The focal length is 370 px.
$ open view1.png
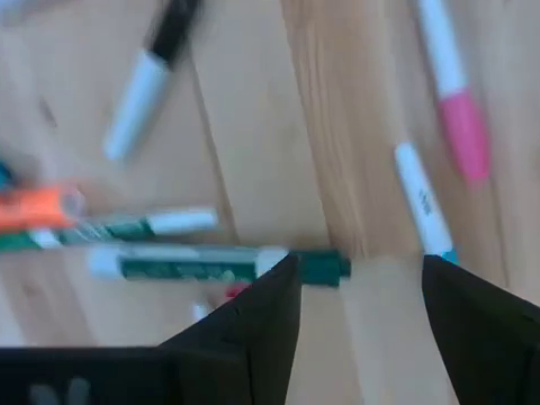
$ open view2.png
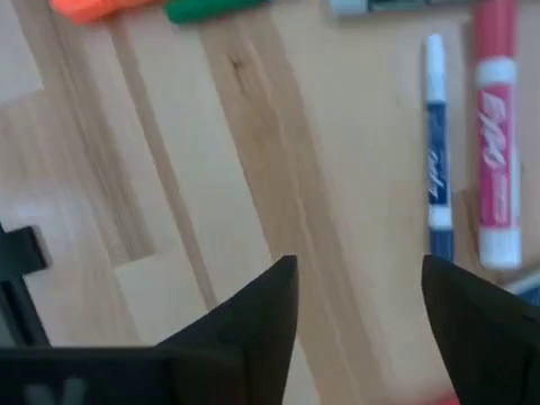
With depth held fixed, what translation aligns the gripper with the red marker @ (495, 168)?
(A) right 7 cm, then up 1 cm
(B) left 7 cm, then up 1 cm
A
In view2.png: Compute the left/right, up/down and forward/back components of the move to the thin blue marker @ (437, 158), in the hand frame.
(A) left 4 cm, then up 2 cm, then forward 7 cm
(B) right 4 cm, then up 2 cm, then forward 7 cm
B
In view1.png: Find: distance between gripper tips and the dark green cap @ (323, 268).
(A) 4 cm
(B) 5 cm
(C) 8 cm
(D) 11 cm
B
